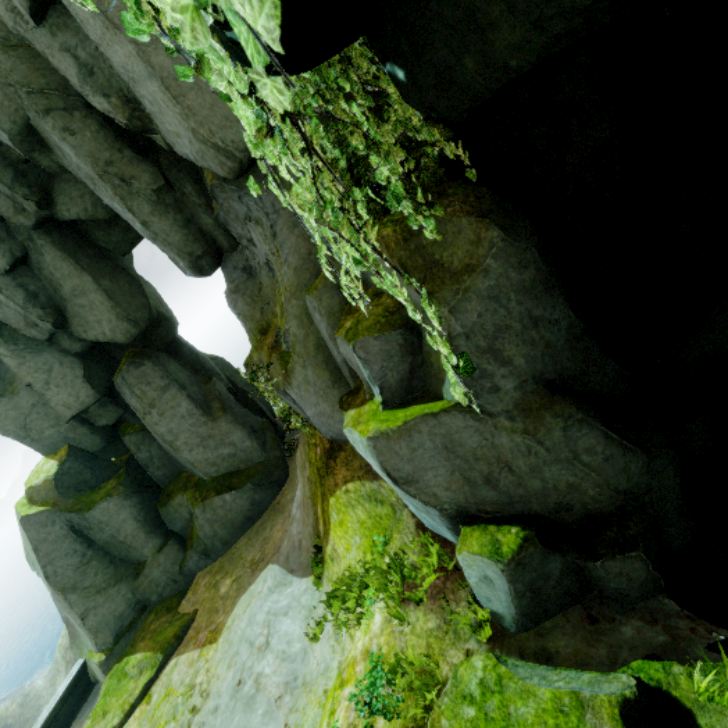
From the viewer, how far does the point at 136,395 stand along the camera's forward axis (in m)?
14.8

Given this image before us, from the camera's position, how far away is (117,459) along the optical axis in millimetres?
17898

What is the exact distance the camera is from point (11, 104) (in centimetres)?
798

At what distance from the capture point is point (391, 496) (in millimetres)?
8064

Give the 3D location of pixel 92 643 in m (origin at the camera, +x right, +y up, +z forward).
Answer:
(-8.82, -9.04, 14.34)

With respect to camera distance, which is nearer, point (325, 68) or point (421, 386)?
point (325, 68)

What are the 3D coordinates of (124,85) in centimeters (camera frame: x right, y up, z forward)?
(-424, 493, 730)

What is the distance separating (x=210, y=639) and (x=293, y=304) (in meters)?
9.05

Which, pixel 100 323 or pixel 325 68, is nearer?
pixel 325 68

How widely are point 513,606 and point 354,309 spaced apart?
426cm

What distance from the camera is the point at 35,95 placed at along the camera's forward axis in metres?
7.82

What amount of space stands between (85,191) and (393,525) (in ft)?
37.7

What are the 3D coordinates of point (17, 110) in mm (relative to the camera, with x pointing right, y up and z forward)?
(-6880, 5037, 8070)

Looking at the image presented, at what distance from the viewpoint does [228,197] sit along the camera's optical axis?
8736mm

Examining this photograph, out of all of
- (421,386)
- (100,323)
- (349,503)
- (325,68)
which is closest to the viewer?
(325,68)

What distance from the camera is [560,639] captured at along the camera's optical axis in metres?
5.41

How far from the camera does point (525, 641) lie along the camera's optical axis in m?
5.51

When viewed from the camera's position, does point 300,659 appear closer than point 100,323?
Yes

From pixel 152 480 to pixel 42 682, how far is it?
3984cm

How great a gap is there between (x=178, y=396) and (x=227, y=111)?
34.5 feet

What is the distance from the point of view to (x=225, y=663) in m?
10.4

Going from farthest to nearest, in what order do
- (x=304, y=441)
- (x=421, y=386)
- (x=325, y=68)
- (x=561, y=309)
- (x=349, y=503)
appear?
(x=304, y=441) > (x=349, y=503) > (x=421, y=386) > (x=561, y=309) > (x=325, y=68)

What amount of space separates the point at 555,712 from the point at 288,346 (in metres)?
7.11
